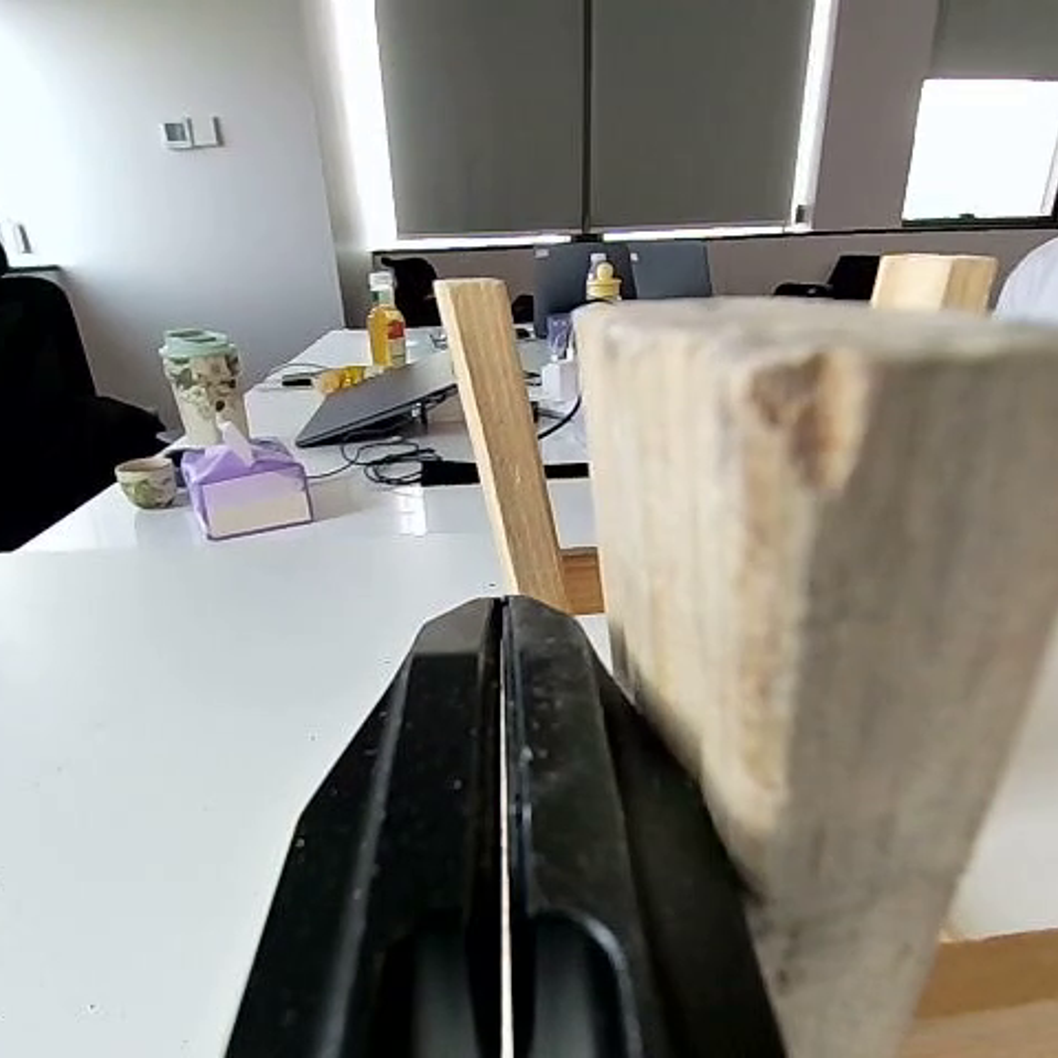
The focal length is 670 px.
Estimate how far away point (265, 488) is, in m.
0.623
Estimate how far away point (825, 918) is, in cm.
6.4
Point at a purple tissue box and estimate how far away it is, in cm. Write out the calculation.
Location: (239, 497)
Endpoints: (190, 498), (305, 477)
Apparent span = √((305 - 190)² + (498 - 477)²) = 117 px
Actual span ≈ 10.3 cm
Distance from the camera = focal length · actual span / apparent span = 670 · 10.3 / 117 = 59.0 cm
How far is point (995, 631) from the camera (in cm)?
5.5
